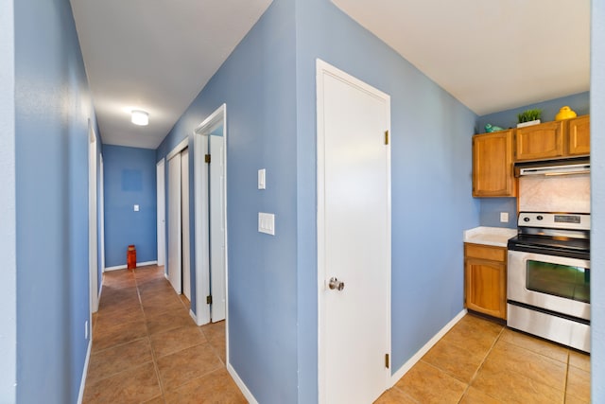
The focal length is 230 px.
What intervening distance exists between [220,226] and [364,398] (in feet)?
6.89

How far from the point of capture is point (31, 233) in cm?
78

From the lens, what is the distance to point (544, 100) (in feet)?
9.00

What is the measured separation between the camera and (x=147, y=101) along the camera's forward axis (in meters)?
2.73

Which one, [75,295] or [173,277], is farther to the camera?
[173,277]

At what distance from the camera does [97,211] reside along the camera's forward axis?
342 centimetres

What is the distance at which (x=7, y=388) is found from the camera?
544 mm

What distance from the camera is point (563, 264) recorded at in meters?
2.15

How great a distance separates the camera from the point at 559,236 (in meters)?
2.57

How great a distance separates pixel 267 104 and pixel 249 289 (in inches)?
48.9

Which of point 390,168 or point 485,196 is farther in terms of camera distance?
point 485,196

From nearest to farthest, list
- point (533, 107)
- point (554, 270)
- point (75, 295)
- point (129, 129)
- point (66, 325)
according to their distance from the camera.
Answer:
point (66, 325) < point (75, 295) < point (554, 270) < point (533, 107) < point (129, 129)

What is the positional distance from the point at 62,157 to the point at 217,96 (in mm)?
1212

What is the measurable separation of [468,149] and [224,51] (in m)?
2.97

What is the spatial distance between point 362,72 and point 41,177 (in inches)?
67.6

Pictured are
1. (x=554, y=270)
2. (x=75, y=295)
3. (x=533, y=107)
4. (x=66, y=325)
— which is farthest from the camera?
(x=533, y=107)

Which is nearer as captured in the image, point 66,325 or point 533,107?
point 66,325

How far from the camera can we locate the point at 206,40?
5.51 feet

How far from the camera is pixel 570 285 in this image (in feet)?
7.02

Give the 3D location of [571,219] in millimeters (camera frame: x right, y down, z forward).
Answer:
(2928, 185, 2512)

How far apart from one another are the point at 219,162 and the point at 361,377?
8.00 ft

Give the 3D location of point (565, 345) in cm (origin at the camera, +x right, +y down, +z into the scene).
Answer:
(246, 134, 216)

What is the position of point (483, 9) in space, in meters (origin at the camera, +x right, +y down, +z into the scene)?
(1.13, -1.20, 1.44)
